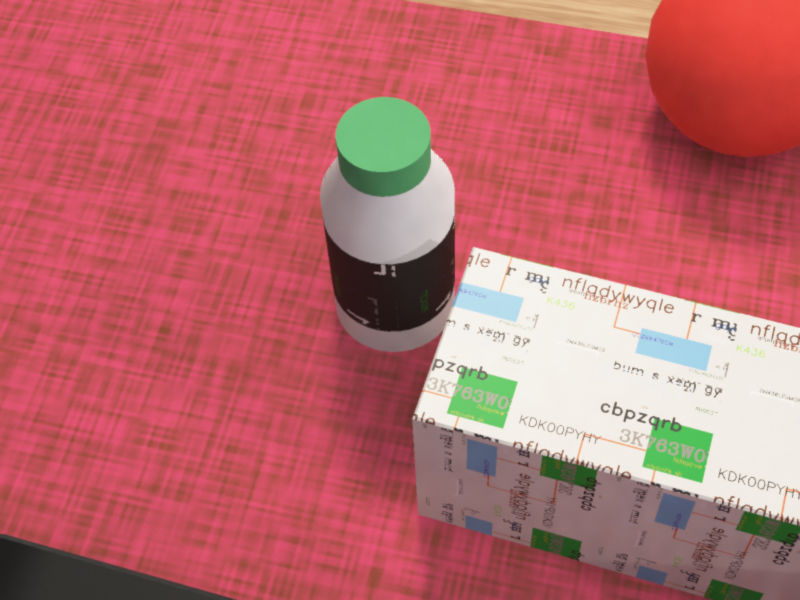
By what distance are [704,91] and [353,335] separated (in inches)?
6.18

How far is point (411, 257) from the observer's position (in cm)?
44.3

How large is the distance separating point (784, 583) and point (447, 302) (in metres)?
0.15

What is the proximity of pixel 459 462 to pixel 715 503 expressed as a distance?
79 millimetres

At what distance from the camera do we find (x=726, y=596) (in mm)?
435

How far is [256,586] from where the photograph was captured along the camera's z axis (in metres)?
0.45

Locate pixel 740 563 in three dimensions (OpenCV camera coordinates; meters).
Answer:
(0.104, 0.081, 0.410)

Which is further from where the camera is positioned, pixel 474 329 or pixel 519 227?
pixel 519 227

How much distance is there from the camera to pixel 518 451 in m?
0.39

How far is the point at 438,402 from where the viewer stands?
399 millimetres

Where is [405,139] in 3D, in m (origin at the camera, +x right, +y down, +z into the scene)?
(0.002, -0.050, 0.420)

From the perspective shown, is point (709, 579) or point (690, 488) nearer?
point (690, 488)

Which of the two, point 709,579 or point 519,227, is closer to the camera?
point 709,579

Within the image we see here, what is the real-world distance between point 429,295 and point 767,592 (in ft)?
0.49

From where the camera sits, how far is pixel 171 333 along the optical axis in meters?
0.50

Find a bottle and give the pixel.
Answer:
[389, 227]

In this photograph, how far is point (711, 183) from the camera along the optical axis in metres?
0.53

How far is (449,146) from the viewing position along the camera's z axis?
0.54 metres
